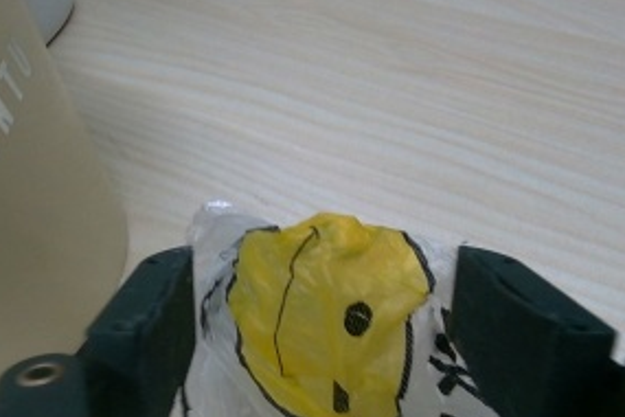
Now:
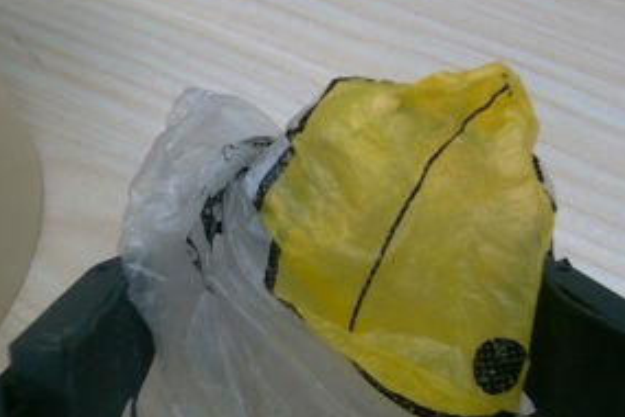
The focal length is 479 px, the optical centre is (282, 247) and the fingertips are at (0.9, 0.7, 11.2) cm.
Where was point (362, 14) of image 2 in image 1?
[337, 111]
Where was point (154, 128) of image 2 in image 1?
[198, 196]
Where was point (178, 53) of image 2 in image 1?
[213, 145]
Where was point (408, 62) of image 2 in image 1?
[367, 143]
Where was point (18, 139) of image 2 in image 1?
[115, 204]
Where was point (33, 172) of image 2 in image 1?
[121, 224]
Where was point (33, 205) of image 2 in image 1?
[122, 244]
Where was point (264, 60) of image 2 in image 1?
[269, 146]
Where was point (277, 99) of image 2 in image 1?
[278, 172]
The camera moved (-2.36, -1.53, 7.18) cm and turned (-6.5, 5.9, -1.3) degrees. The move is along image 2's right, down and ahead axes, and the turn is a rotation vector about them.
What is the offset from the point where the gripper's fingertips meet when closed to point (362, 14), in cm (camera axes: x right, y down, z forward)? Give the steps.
In image 1: (337, 111)
Lens distortion: small
With the camera's turn undone = (337, 111) rotated by (6.5, -5.9, 1.3) degrees = (292, 52)
Shift in x = 292 − 362 = -70 px
Pixels from centre = 292 − 282 = 10 px
Depth = (focal length × move right − pixels from centre × move ahead) / shift = (479 × (-2.36) − 10 × 7.18) / (-70) = (-1130.44 − 71.8) / (-70) = -1202.24 / (-70) = 17.2 cm
Right of the camera = (x − centre x) × depth / focal length = (362 − 282) × 17.2 / 479 = 2.9 cm
Down from the camera = (y − centre y) × depth / focal length = (14 − 247) × 17.2 / 479 = -8.4 cm
Offset = (right, down, depth) − fingertips = (2.9, -8.4, 17.2) − (0.9, 0.7, 11.2) = (2.0, -9.1, 6.0) cm
Would closing now pinch that exact spot? no
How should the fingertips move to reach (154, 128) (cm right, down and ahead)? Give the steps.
In image 1: (198, 196)
Lens distortion: small
With the camera's turn undone = (198, 196) rotated by (6.5, -5.9, 1.3) degrees = (146, 136)
Shift in x = 146 − 154 = -8 px, too small to triangulate
Estimated depth ≈ 14.9 cm
Right of the camera = (x − centre x) × depth / focal length = (154 − 282) × 14.9 / 479 = -4.0 cm
Down from the camera = (y − centre y) × depth / focal length = (128 − 247) × 14.9 / 479 = -3.7 cm
Offset = (right, down, depth) − fingertips = (-4.0, -3.7, 14.9) − (0.9, 0.7, 11.2) = (-4.9, -4.4, 3.7) cm
Would closing now pinch that exact spot? no
